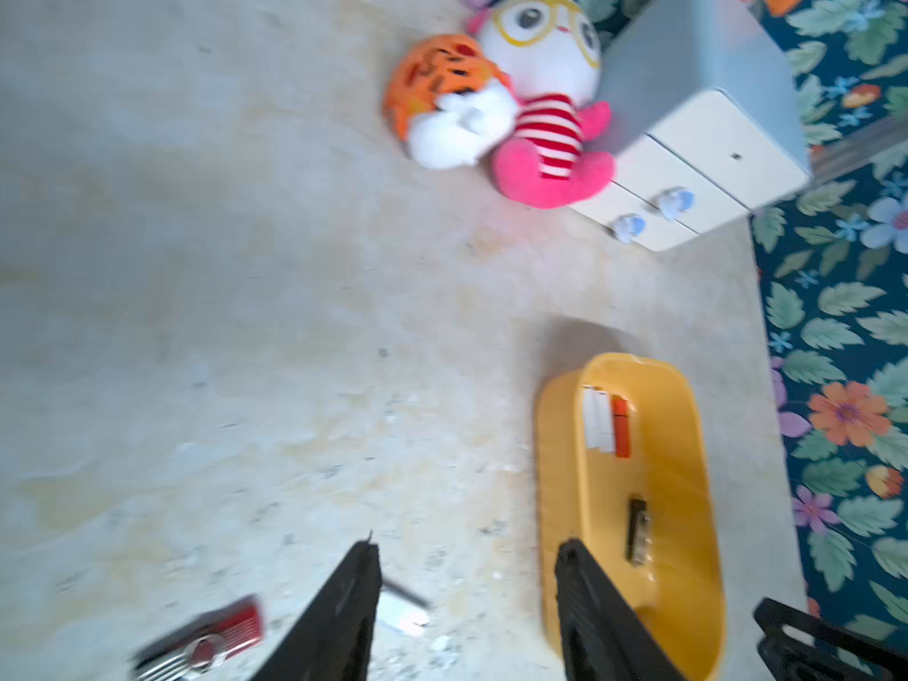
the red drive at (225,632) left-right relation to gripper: left
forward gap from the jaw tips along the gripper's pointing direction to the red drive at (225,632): 5.5 centimeters
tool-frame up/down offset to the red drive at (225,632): down: 13.8 centimeters
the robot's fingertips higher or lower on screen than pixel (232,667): higher
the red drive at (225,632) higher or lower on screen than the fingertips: lower
